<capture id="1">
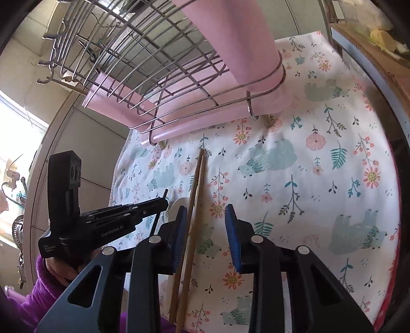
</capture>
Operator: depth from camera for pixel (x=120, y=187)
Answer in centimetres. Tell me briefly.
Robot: Close to 32.1 centimetres.
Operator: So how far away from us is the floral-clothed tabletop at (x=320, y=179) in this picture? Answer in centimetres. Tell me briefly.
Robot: That's 12.1 centimetres.
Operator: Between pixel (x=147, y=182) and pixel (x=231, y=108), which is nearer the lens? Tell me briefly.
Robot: Looks like pixel (x=231, y=108).
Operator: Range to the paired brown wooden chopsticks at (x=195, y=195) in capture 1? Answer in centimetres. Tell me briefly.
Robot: Close to 19.5 centimetres.
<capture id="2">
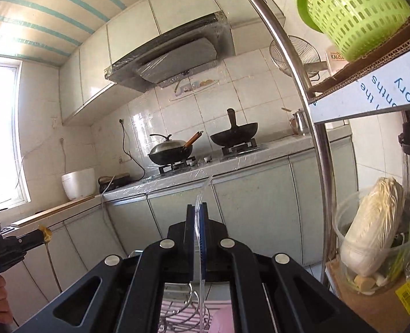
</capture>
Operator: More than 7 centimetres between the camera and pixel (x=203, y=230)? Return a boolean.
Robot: true
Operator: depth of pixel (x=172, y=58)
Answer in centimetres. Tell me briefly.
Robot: About 108.0 centimetres from the camera.
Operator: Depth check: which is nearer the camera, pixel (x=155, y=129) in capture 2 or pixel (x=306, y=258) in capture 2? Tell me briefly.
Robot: It's pixel (x=306, y=258) in capture 2.
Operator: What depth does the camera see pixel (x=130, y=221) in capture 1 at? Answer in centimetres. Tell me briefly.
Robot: It's about 13.9 centimetres away.
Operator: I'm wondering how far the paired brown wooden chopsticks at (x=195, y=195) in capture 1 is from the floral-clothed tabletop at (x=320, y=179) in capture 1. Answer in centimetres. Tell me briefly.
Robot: approx 14.5 centimetres
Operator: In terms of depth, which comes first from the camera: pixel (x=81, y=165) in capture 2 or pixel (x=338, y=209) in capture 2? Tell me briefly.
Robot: Pixel (x=338, y=209) in capture 2, it seems.
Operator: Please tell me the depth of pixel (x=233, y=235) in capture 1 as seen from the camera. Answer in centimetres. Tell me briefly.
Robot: About 8.8 centimetres.
